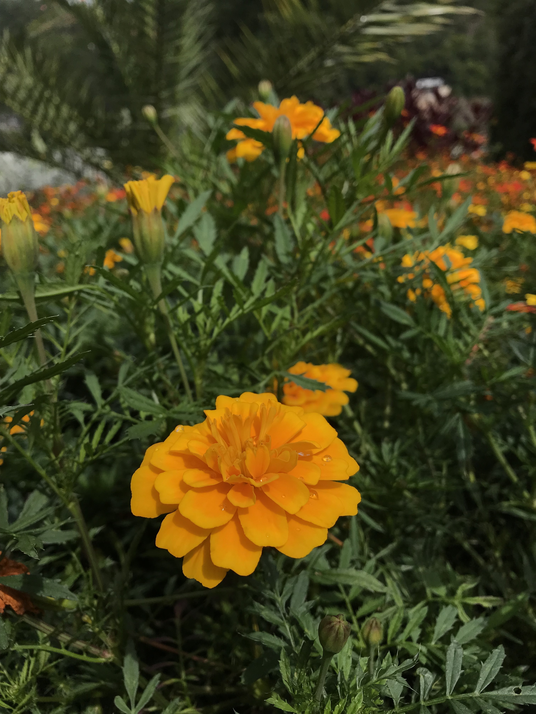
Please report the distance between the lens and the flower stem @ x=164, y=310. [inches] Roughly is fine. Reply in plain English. The distance from the camera to the flower stem @ x=164, y=310 is 7 in.
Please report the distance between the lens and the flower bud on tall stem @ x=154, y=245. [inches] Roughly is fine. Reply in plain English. The distance from the camera to the flower bud on tall stem @ x=154, y=245 is 7 in.
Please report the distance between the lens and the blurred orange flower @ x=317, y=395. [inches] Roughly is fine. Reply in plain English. The distance from the camera to the blurred orange flower @ x=317, y=395 is 8 in.
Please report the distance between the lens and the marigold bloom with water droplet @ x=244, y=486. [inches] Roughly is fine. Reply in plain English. The distance from the camera to the marigold bloom with water droplet @ x=244, y=486 is 6 in.
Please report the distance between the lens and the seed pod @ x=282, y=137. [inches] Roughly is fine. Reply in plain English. The distance from the camera to the seed pod @ x=282, y=137 is 8 in.
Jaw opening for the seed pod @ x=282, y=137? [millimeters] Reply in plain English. The width across the seed pod @ x=282, y=137 works out to 6 mm.
